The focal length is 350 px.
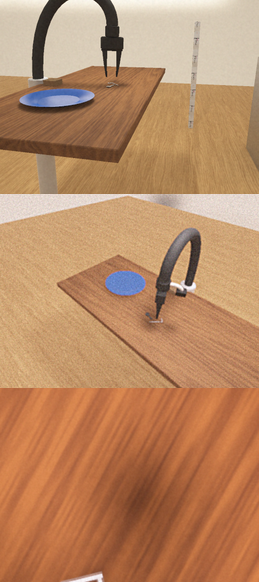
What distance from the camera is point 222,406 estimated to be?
0.201m

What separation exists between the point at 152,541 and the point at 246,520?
0.179 ft

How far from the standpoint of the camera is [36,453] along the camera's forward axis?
196 mm

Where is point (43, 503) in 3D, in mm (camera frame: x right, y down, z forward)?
(-49, 10, 196)

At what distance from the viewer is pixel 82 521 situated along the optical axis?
197mm

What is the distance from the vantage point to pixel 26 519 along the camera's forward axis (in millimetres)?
195

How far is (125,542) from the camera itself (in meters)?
0.198

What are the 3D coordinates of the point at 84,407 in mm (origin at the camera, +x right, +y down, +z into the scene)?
(-26, -44, 198)

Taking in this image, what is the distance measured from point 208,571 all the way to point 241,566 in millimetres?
19

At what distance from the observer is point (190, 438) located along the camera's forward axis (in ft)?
0.657

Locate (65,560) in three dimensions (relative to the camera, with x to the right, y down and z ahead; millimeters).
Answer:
(-36, 43, 196)

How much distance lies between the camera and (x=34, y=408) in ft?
0.645

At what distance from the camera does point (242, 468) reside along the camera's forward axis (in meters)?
0.201

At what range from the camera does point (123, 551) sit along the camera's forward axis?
0.198 meters
